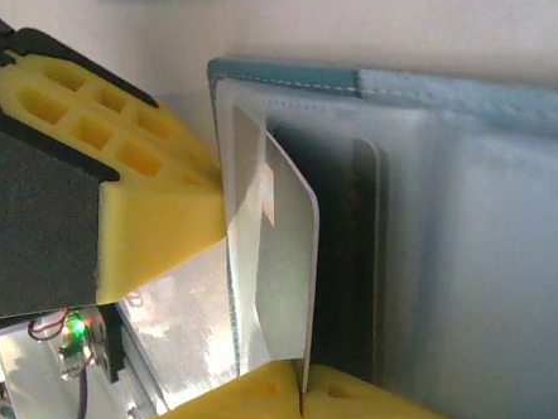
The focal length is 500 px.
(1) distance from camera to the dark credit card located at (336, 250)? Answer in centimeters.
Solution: Roughly 9.8 centimeters.
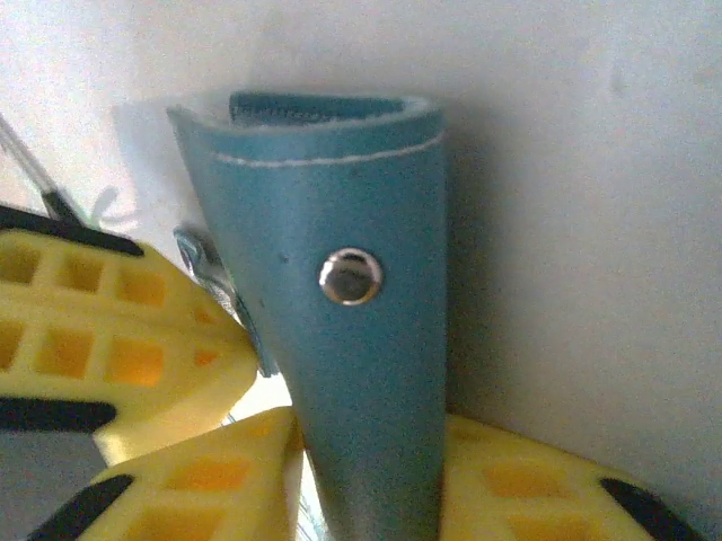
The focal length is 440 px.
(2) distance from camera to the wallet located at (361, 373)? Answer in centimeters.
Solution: Roughly 5.7 centimeters.
